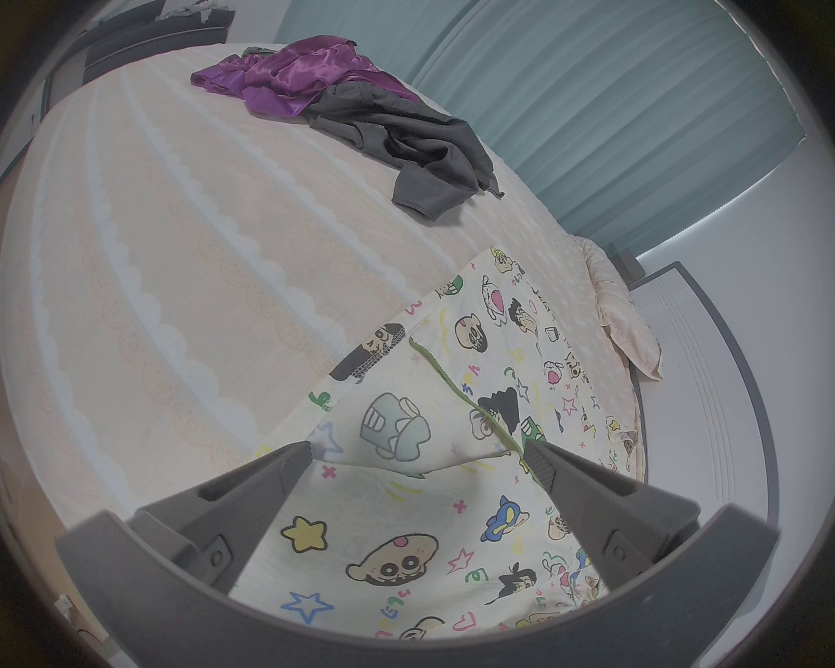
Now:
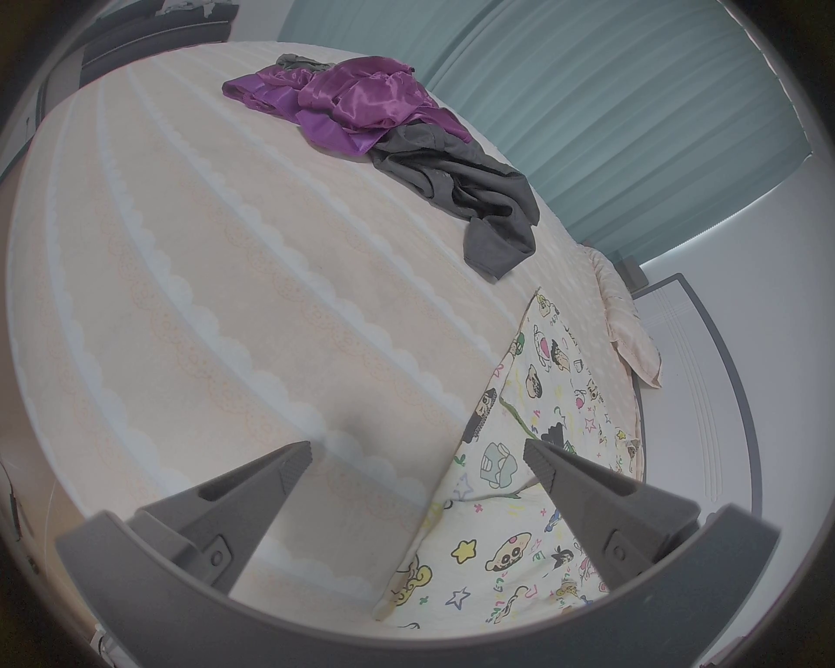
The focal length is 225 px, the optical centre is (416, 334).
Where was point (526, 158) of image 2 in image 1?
[514, 150]
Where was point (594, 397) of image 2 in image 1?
[575, 374]
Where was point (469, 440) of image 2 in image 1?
[341, 377]
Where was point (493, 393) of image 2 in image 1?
[398, 330]
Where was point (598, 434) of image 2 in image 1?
[582, 419]
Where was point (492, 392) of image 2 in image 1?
[396, 327]
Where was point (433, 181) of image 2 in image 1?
[363, 132]
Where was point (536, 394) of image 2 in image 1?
[475, 346]
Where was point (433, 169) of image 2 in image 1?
[365, 123]
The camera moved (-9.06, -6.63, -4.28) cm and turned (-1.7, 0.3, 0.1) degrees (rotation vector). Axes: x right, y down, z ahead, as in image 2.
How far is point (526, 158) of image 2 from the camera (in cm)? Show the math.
Same point in image 1: (514, 150)
Lens distortion: too large to triangulate
Estimated depth ≈ 103.4 cm
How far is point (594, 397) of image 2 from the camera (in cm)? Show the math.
Same point in image 1: (575, 374)
Lens distortion: too large to triangulate
Estimated depth ≈ 35.5 cm
